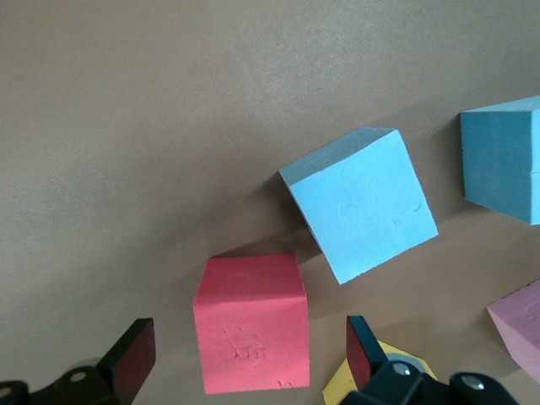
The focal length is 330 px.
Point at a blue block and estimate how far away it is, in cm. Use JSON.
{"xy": [363, 216], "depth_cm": 16.5}
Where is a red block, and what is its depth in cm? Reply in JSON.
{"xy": [251, 332], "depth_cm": 17.9}
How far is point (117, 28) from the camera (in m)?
0.186
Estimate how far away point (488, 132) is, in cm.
18.7
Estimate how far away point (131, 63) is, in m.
0.191
